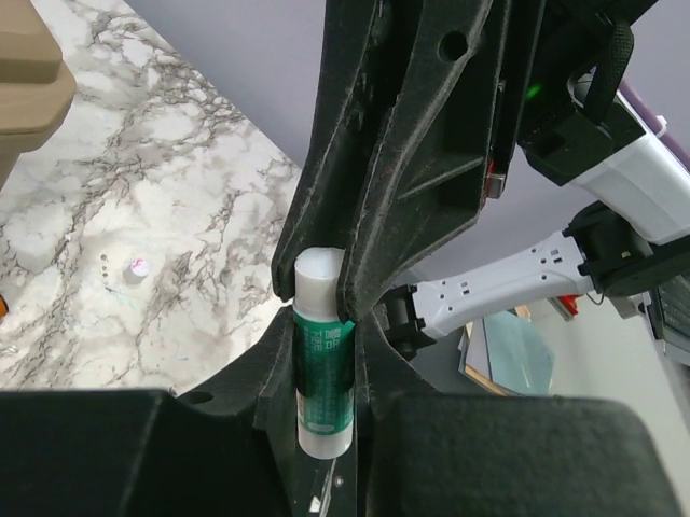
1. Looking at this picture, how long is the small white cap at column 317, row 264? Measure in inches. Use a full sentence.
The longest visible dimension of the small white cap at column 317, row 264 is 0.8 inches.
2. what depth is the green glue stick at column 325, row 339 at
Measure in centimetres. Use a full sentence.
The estimated depth of the green glue stick at column 325, row 339 from the camera is 12.0 centimetres.
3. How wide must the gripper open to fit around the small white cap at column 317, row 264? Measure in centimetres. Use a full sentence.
The width across the small white cap at column 317, row 264 works out to 1.1 centimetres.
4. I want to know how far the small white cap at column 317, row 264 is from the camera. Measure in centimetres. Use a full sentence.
The estimated depth of the small white cap at column 317, row 264 from the camera is 11.7 centimetres.
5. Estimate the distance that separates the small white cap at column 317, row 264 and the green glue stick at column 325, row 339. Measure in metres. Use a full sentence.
From the small white cap at column 317, row 264 to the green glue stick at column 325, row 339 it is 0.022 metres.
